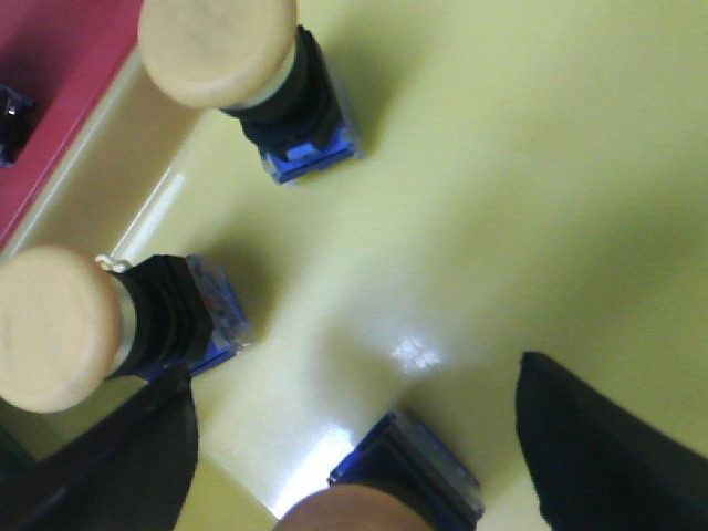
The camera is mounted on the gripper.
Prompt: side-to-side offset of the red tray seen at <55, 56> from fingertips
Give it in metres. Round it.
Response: Approximately 0.13m to the left.

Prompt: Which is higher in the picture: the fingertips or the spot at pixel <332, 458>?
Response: The fingertips are higher in the picture.

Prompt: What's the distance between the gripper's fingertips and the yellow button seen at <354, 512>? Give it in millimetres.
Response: About 26mm.

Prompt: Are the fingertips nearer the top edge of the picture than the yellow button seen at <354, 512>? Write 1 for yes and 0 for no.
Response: 1.

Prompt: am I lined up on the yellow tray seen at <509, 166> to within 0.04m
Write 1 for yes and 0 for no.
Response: 0

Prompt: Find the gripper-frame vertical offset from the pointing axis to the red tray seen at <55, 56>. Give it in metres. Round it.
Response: It's 0.07m up in the gripper's frame.

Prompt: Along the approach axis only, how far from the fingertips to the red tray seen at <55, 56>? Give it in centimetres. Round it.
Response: I'd say 14cm.

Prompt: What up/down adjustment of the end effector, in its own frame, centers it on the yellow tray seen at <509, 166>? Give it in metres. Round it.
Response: Shift 0.03m up.

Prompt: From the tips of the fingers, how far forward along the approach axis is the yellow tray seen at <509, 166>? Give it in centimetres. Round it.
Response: Estimated 8cm.

